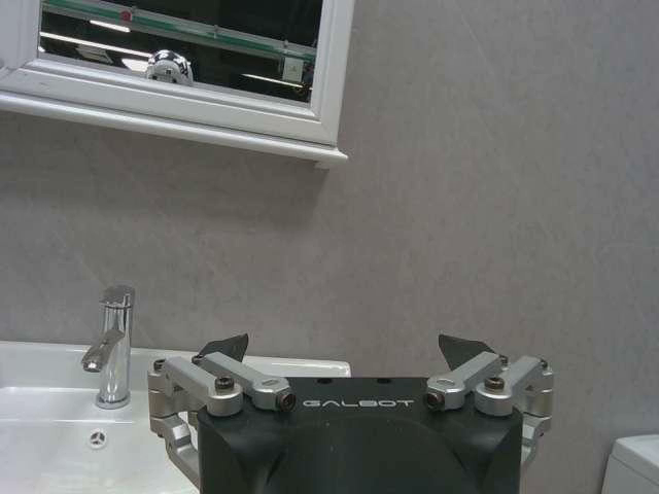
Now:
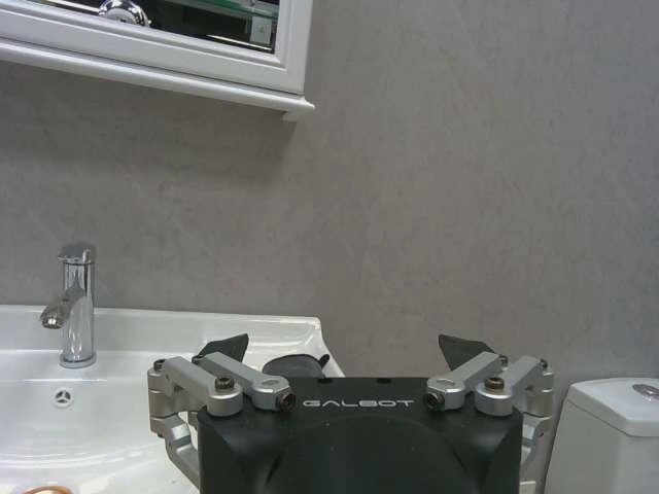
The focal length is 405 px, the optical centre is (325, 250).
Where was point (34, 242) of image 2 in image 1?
[78, 284]
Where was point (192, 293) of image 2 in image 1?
[223, 335]
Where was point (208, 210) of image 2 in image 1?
[242, 254]
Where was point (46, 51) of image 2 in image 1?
[101, 112]
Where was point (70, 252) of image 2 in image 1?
[112, 296]
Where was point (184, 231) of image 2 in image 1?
[219, 274]
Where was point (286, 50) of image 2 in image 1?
[321, 105]
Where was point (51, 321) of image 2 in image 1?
[92, 365]
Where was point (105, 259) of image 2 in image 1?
[143, 301]
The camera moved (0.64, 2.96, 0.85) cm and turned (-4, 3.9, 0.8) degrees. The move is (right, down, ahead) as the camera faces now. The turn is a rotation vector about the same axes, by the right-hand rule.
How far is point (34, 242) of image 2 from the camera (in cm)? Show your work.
Match in image 1: (78, 284)
Lens distortion: small
Without the rotation = (78, 284) rotated by (4, -3.9, -0.8) degrees = (40, 260)
Shift in y = 260 - 242 = 18 px
Pixels from centre = 260 - 250 = 10 px
Depth = (focal length · move down - pixels from centre · move ahead) / shift = (405 · 2.96 - 10 · 0.85) / 18 = (1198.8 - 8.5) / 18 = 1190.3 / 18 = 66.1 cm
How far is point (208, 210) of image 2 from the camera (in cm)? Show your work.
Match in image 1: (242, 254)
Lens distortion: small
Without the rotation = (242, 254) rotated by (4, -3.9, -0.8) degrees = (213, 227)
Shift in y = 227 - 210 = 17 px
Pixels from centre = 227 - 250 = -23 px
Depth = (focal length · move down - pixels from centre · move ahead) / shift = (405 · 2.96 - (-23) · 0.85) / 17 = (1198.8 - (-19.55)) / 17 = 1218.35 / 17 = 71.7 cm
